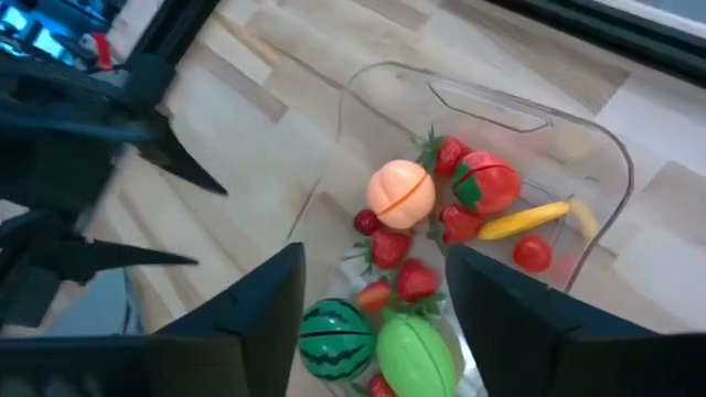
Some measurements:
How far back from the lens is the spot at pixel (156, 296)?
approx. 41.7 centimeters

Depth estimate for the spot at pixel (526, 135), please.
approx. 28.8 centimeters

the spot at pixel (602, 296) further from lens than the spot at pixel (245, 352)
yes

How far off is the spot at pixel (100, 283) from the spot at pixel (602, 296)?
approx. 53.9 centimeters

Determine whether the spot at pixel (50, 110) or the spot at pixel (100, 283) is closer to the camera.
the spot at pixel (50, 110)

